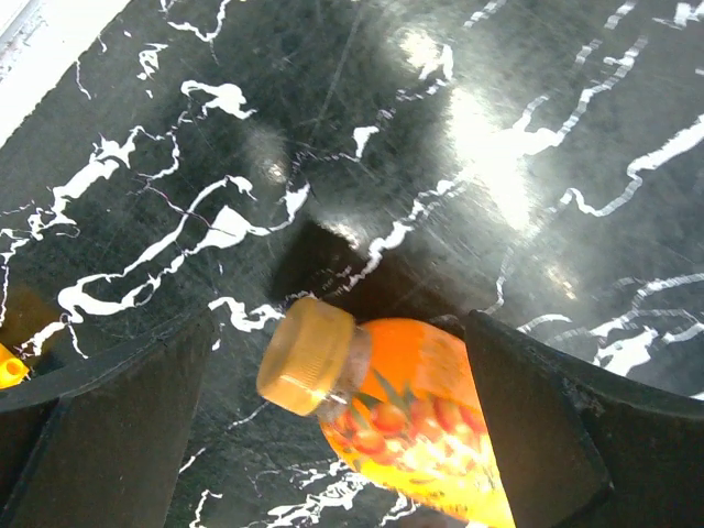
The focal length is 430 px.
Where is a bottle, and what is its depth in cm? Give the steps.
Pixel: (387, 384)
Edges: (371, 480), (438, 329)
Span in the image = sqrt((438 - 371)**2 + (480 - 329)**2) = 165 px
Actual span ~ 5.8 cm
Distance = focal length * actual span / span in the image = 430 * 5.8 / 165 = 15.1 cm
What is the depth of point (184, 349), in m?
0.123
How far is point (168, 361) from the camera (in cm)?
11.2
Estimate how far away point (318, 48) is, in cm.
13.6
